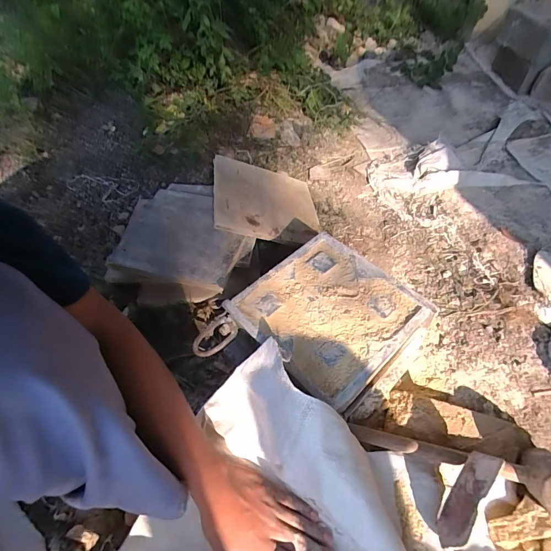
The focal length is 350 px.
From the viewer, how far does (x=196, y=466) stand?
40.2cm

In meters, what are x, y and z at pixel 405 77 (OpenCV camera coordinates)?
(0.505, -0.767, 1.342)

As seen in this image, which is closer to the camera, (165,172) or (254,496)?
(254,496)

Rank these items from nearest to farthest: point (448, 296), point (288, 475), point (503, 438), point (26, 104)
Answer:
point (288, 475), point (503, 438), point (448, 296), point (26, 104)

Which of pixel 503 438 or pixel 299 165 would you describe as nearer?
pixel 503 438

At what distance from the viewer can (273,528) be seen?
1.421 feet

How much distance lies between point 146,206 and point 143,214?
4.3cm

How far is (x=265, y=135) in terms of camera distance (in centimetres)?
103.2

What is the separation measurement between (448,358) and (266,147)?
747 mm

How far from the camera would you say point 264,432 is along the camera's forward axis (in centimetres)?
45.4

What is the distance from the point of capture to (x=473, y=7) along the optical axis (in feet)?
4.88

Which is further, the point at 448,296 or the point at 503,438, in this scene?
the point at 448,296

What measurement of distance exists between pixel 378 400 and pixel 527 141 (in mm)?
937

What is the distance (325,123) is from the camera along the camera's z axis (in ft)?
3.62

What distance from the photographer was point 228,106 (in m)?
1.07

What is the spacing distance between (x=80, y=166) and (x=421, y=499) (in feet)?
3.56

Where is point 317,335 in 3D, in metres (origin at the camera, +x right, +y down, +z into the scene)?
(0.060, 0.087, 0.503)

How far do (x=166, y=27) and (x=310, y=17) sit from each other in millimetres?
547

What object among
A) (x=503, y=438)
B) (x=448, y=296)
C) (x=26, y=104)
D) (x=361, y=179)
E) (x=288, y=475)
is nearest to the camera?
(x=288, y=475)

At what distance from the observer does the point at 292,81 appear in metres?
1.13

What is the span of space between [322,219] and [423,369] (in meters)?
0.42

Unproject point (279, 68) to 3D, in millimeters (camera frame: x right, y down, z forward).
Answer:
(13, -657, 1097)

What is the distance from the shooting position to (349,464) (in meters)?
0.40
